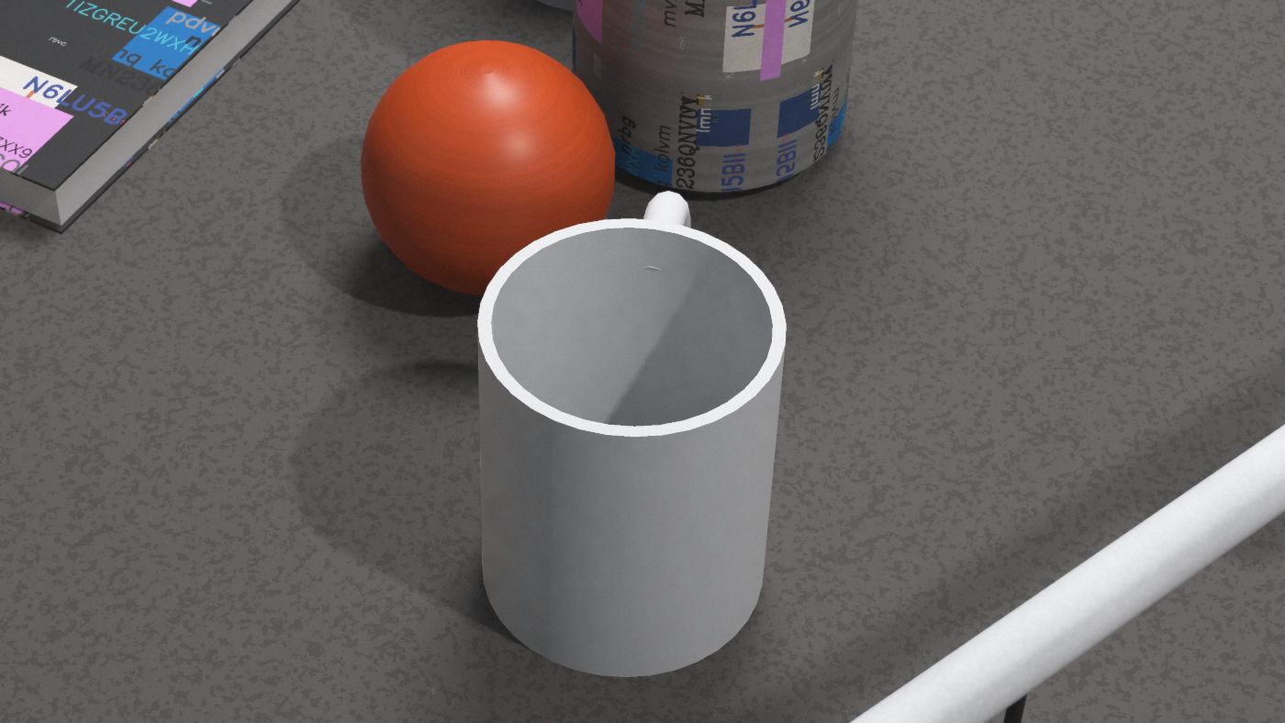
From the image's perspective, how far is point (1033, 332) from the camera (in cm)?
72.7

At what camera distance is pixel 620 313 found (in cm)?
64.8

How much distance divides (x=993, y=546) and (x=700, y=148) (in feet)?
0.47

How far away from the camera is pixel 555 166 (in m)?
0.69

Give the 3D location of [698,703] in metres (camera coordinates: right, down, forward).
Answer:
(0.013, 0.080, 0.638)

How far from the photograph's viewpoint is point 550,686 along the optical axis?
640mm

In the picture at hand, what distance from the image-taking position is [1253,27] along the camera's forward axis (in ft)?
2.69

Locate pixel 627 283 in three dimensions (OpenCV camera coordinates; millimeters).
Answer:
(-4, -18, 641)

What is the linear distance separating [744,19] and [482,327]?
14.8cm

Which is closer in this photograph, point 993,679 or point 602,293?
point 993,679

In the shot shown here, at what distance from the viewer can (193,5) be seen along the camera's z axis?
787 mm

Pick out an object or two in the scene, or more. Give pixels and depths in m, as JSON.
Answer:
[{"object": "mug", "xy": [628, 502], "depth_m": 0.598}]

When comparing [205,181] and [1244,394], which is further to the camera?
[205,181]

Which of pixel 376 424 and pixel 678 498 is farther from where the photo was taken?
pixel 376 424

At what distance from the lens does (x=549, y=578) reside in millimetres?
624

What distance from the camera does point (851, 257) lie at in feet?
2.44

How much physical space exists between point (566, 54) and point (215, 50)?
102mm

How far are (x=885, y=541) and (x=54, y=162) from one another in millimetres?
248
